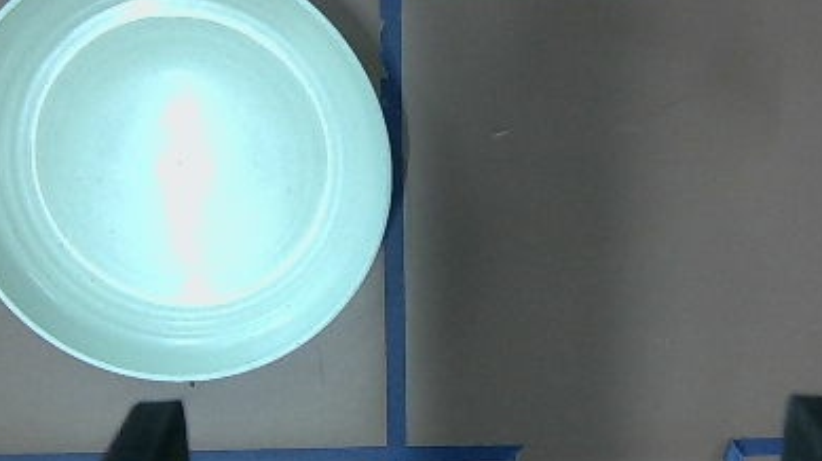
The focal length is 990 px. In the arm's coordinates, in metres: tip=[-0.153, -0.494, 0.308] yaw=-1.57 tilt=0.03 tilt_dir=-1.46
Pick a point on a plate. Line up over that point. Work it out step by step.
Plate: at (172, 157)
Going straight down, the gripper lands at: (435, 132)
Error right in the picture ≈ -0.122 m
Error up in the picture ≈ -0.008 m
Picture right, in the arm's axes = (cos(yaw), sin(yaw)) = (cos(-1.57), sin(-1.57)) = (0.001, -1.000)
Picture up, in the arm's axes = (-sin(yaw), cos(yaw)) = (1.000, 0.001)
Move = error right * picture right + error up * picture up = -0.122 * (0.001, -1.000) + (-0.008) * (1.000, 0.001) = (-0.008, 0.122) m
Goal = tip + move = (-0.153, -0.494) + (-0.008, 0.122) = (-0.161, -0.372) m
Distance to move = sqrt((-0.008)^2 + 0.122^2) = 0.122 m
Lined up to begin with (within 0.02 m)? 0.122 >= 0.02, so no
